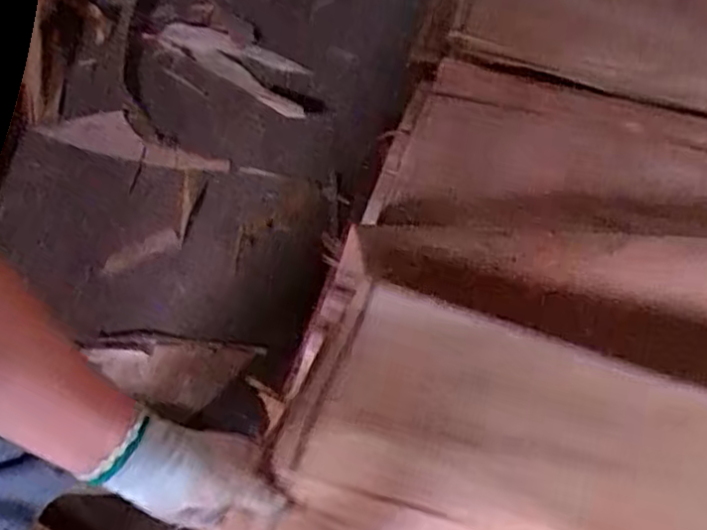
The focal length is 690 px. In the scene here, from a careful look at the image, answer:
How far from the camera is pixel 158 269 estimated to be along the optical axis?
1.392 m

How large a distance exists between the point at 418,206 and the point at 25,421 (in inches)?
19.48

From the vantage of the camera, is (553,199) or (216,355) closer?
(553,199)

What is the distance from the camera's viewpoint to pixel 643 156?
956mm

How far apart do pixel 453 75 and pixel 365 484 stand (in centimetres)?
66.4

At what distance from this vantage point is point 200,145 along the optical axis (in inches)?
70.05

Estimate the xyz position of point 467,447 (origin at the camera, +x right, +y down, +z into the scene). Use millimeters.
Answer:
(96, 154, 584)

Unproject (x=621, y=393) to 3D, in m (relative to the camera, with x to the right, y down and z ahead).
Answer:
(0.230, 0.110, 0.594)

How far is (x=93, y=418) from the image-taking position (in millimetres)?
481

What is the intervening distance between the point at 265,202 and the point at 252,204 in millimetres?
27

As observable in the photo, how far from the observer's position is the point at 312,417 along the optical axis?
23.59 inches

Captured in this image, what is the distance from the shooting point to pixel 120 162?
156.0 centimetres

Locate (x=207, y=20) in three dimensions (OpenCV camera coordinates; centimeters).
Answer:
(-38.9, -65.1, 183.9)

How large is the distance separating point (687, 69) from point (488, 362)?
89.8 cm

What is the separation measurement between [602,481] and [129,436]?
1.207ft

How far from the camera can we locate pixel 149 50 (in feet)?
6.035

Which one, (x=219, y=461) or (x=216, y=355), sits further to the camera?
(x=216, y=355)

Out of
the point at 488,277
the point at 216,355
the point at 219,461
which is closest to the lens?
the point at 219,461

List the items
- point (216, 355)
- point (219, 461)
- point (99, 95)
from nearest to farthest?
point (219, 461), point (216, 355), point (99, 95)

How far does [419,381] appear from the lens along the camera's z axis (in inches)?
24.59

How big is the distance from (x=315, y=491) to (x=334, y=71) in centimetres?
135.2

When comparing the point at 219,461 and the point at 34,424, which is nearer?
the point at 34,424

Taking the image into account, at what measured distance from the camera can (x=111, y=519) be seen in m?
1.054
